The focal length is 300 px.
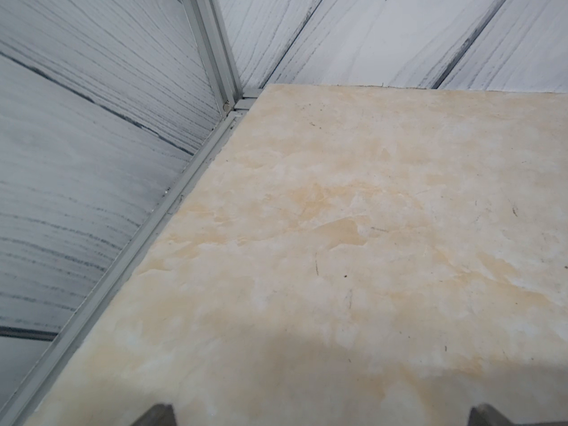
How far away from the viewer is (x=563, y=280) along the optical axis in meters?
0.172

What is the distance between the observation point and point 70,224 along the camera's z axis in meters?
0.267

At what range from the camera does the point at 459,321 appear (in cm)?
16.7

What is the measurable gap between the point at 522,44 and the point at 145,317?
421 mm

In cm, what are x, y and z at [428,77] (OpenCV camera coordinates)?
(17.2, -14.9, 35.4)

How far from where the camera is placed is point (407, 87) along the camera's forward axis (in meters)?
0.368

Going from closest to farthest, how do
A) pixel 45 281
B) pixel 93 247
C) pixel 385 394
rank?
pixel 385 394, pixel 45 281, pixel 93 247

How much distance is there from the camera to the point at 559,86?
31.3 cm

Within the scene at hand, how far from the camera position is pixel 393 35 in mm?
341

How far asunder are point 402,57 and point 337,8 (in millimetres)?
88

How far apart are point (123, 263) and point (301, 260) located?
6.45 inches

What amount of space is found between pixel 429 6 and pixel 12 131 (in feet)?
1.244

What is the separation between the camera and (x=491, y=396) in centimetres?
14.1

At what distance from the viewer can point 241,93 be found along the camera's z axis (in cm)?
42.5

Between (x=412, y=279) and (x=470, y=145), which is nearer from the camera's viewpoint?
(x=412, y=279)

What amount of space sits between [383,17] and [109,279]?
366mm

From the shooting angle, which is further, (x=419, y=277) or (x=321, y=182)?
(x=321, y=182)

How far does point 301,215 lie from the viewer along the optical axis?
0.781ft

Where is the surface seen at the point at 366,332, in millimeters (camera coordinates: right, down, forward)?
(50, 67, 172)

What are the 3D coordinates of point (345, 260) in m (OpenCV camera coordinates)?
(0.044, 0.032, 0.205)

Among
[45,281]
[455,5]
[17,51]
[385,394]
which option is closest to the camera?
[385,394]

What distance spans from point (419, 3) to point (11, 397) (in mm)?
483

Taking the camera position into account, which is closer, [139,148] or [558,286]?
[558,286]
